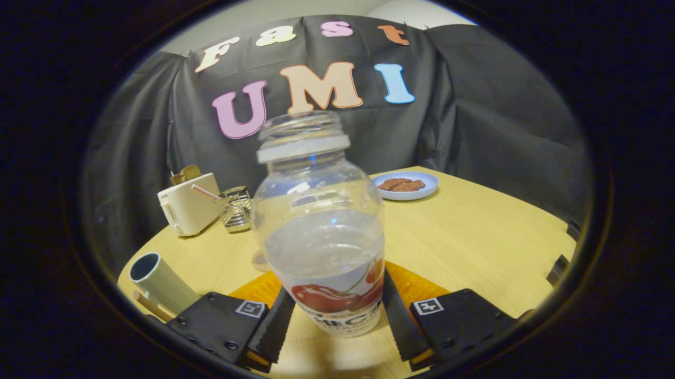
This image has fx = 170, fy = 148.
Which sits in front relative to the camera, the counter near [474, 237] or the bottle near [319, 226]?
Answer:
Going with the bottle.
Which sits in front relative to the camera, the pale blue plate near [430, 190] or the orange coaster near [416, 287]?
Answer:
Going with the orange coaster.
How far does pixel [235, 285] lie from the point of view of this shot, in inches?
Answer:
The depth is 7.1 in.
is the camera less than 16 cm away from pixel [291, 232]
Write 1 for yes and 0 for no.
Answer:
1
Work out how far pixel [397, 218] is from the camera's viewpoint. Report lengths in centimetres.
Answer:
About 31.1 cm from the camera.
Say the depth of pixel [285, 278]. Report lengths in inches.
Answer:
The camera is 3.0 in from pixel [285, 278].
